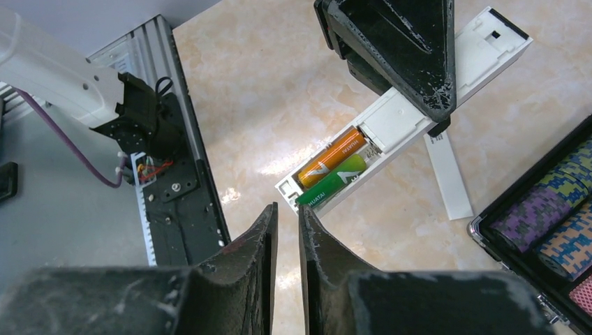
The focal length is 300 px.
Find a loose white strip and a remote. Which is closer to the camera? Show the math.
Loose white strip: pixel (447, 175), depth ≈ 38.0 cm
Remote: pixel (482, 49), depth ≈ 15.2 cm
Compare the depths: 15.2 < 38.0
Closer to the camera: remote
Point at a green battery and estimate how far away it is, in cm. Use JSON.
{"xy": [334, 181], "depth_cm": 16.5}
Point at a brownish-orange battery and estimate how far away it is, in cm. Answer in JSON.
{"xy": [331, 159], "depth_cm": 16.7}
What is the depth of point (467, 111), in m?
0.396
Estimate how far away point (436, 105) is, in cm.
14.9
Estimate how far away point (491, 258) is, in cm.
34.2
